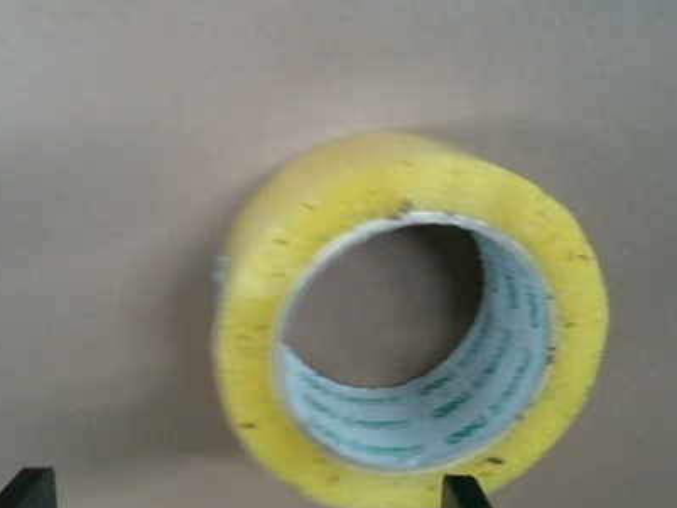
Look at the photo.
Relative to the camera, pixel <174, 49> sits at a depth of 7 in.
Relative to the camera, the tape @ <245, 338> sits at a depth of 7 in.
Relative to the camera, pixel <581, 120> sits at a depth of 9 in.
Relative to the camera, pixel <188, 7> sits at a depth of 7 in.
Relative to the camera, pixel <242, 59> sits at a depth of 8 in.
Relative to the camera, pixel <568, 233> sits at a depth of 7 in.
